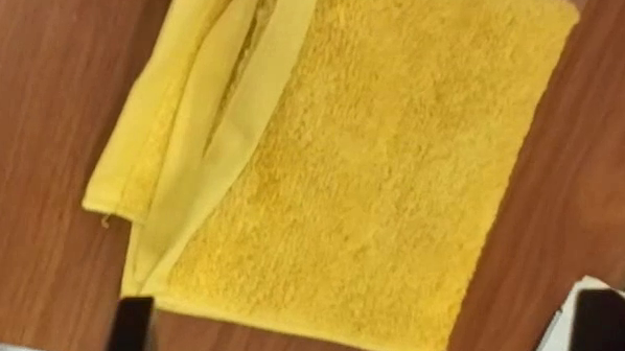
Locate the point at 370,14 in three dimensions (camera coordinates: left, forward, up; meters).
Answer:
(-0.023, 0.324, 0.066)

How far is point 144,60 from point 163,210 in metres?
0.06

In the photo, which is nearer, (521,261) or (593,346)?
(593,346)

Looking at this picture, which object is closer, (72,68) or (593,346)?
(593,346)

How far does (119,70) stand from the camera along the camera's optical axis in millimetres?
318

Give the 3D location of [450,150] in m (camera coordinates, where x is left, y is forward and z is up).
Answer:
(-0.064, 0.369, 0.011)

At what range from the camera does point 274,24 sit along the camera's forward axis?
295mm

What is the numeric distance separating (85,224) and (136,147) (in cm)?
4.8

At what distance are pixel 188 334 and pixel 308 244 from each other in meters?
0.08

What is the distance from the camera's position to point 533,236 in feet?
1.39

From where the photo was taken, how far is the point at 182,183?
32.6cm

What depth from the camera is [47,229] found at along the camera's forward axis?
0.33 meters

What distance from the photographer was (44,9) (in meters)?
0.30

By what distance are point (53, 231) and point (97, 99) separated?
0.06m

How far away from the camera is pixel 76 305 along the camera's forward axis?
0.35 meters

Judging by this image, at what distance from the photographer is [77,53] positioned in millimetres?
311
